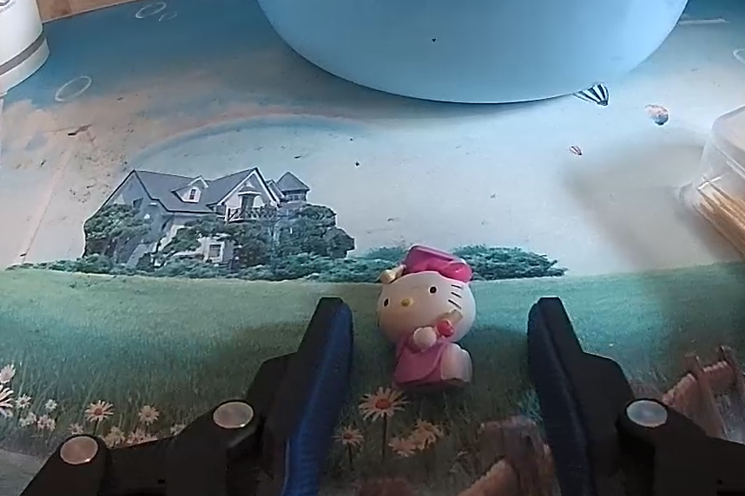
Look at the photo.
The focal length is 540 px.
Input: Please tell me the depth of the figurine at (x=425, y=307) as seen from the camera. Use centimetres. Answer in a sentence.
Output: Seen from the camera, the figurine at (x=425, y=307) lies at a depth of 11.8 cm.
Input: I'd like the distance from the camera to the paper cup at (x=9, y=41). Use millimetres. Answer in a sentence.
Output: Looking through the camera, the paper cup at (x=9, y=41) is about 212 mm away.
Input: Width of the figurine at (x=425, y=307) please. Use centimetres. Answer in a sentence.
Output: From the image, the width of the figurine at (x=425, y=307) is estimated at 2.2 cm.
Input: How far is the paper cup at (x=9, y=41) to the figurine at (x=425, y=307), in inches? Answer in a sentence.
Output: The figurine at (x=425, y=307) lies at a distance from the paper cup at (x=9, y=41) of about 10.5 in.
